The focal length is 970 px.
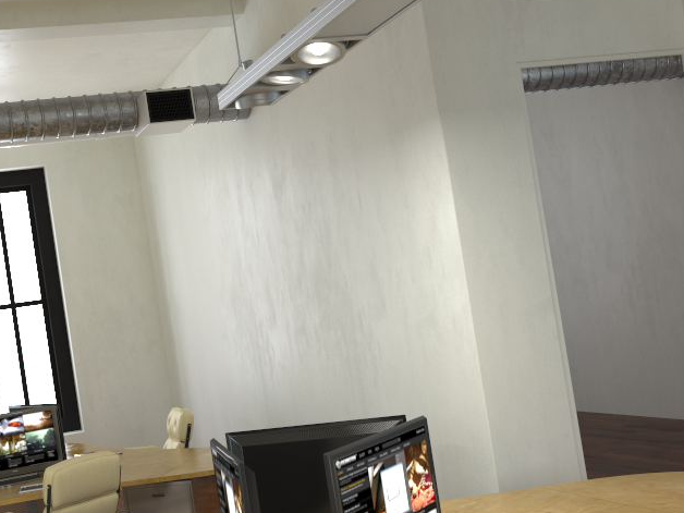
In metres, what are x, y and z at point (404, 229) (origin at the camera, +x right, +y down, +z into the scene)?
(0.37, -0.17, 6.23)

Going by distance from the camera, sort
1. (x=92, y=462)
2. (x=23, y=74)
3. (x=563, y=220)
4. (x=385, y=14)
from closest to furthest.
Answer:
(x=385, y=14)
(x=92, y=462)
(x=23, y=74)
(x=563, y=220)

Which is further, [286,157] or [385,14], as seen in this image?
[286,157]

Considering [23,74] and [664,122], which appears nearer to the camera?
[23,74]

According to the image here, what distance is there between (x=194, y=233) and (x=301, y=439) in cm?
622

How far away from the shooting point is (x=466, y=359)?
18.9 ft

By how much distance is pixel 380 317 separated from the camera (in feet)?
21.8

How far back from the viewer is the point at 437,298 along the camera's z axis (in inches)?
235

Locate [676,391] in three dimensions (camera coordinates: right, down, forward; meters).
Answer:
(3.49, 1.45, 11.07)

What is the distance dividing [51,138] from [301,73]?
671 centimetres

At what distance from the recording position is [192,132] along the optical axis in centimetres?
983

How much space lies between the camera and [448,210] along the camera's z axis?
5.76 m

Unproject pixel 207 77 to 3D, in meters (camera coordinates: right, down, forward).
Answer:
(-1.28, -1.70, 9.20)

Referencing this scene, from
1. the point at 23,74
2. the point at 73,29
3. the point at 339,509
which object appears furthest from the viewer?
the point at 23,74

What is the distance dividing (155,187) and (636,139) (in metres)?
5.31

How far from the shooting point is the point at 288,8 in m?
7.38

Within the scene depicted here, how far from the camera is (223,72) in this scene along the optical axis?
8.79 metres

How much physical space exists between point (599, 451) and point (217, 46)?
207 inches

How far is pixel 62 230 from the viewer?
37.7 ft

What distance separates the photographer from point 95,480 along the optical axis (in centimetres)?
621

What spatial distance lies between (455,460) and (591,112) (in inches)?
265

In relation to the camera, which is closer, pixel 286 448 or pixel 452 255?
pixel 286 448

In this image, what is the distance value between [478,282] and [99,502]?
287 centimetres
